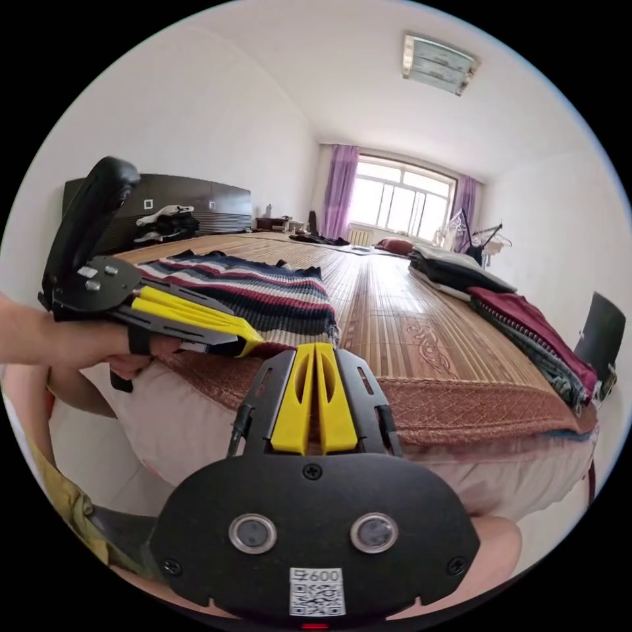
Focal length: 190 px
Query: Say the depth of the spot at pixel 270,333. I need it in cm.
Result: approximately 29.2 centimeters
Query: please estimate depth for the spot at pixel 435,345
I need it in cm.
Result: approximately 27.5 centimeters
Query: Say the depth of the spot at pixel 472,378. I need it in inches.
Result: approximately 7.7 inches
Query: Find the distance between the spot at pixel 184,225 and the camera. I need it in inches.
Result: approximately 47.4 inches
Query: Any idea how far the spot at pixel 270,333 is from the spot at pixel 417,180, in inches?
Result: approximately 250.9 inches
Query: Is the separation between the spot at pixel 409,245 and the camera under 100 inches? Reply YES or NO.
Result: YES
